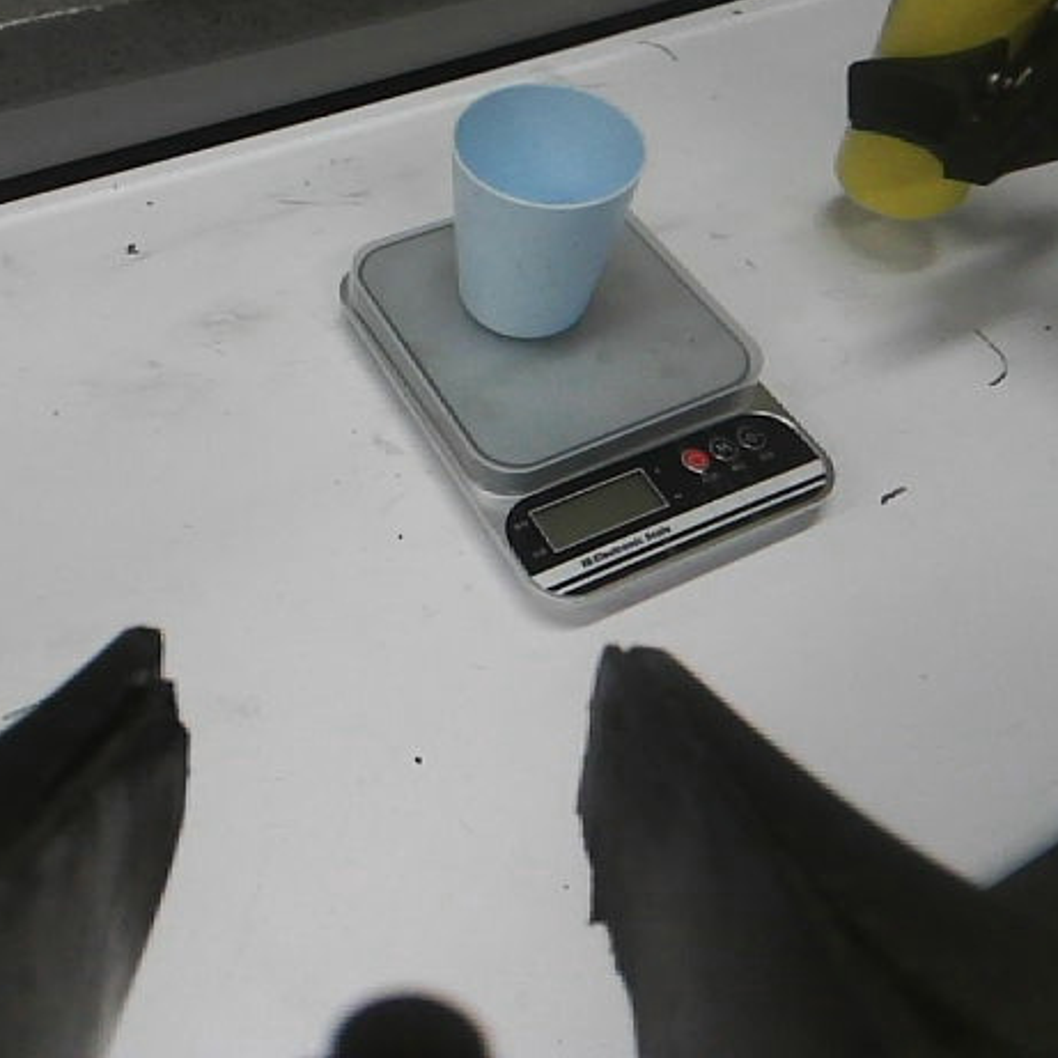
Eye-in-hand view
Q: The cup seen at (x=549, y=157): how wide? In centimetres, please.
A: approximately 6.6 centimetres
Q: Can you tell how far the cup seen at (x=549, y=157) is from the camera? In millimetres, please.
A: approximately 473 millimetres
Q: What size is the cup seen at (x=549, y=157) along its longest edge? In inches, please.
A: approximately 4.0 inches
